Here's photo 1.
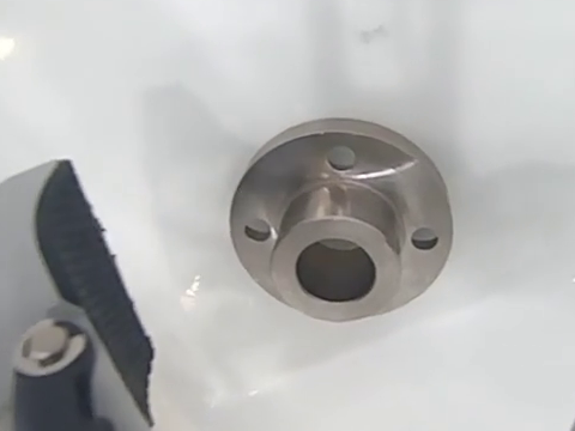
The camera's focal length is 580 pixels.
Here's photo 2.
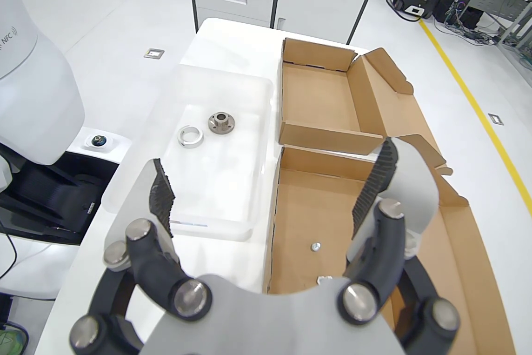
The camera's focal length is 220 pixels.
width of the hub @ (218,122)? 5.5cm
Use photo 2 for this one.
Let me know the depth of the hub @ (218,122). 46.1cm
